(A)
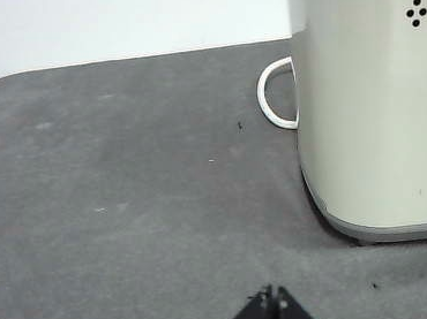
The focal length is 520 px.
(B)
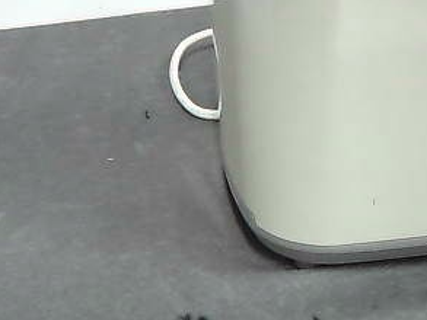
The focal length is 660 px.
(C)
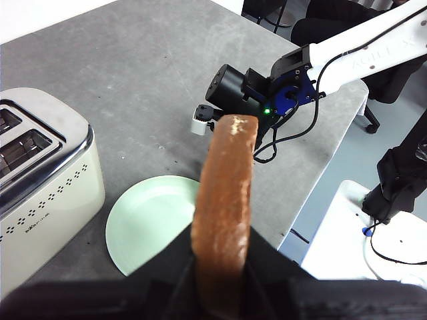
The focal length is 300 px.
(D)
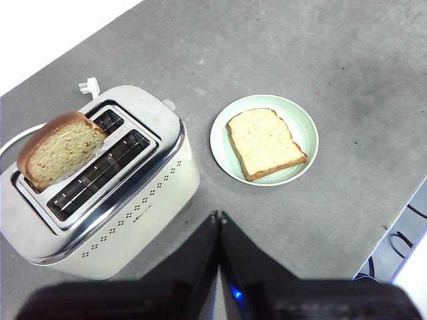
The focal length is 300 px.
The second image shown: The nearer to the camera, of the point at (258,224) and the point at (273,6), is the point at (273,6).
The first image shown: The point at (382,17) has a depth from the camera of 241 mm.
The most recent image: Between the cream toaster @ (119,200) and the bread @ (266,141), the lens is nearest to the cream toaster.
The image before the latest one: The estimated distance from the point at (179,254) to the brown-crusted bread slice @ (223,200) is 22 mm.
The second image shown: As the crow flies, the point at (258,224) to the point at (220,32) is 94 mm.
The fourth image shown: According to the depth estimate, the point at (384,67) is 645 mm from the camera.
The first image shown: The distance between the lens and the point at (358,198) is 296 mm.
